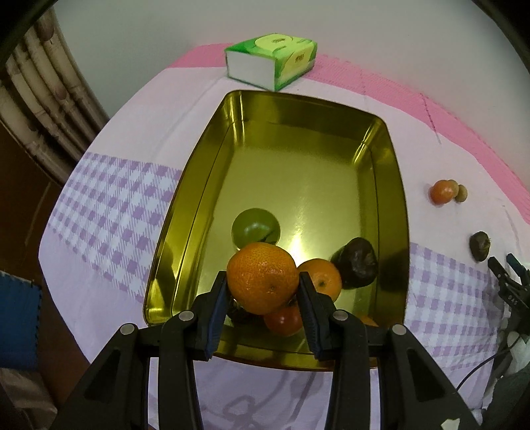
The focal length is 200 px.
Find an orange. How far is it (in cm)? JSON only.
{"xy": [262, 274], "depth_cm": 10.0}
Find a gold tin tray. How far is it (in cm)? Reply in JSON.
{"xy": [317, 163], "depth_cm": 20.6}
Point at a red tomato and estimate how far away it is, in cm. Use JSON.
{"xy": [284, 321], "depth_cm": 12.7}
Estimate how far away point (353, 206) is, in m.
0.189
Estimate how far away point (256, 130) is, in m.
0.222
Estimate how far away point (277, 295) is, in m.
0.101
